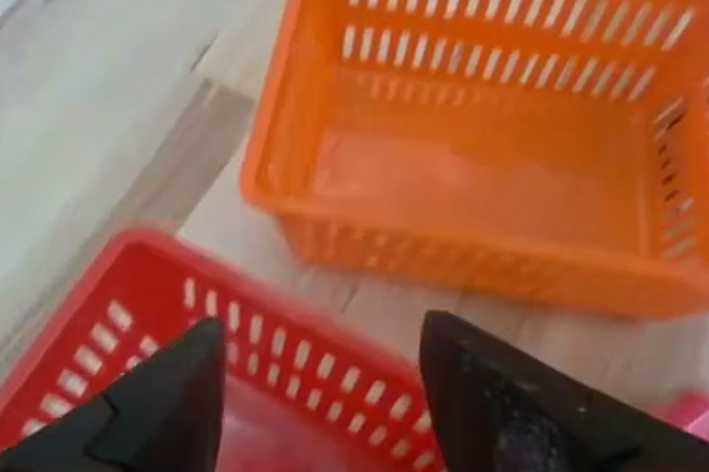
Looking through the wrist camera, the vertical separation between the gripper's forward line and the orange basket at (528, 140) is 1.1cm up.
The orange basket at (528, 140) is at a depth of 23.6cm.
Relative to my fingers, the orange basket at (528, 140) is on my right.
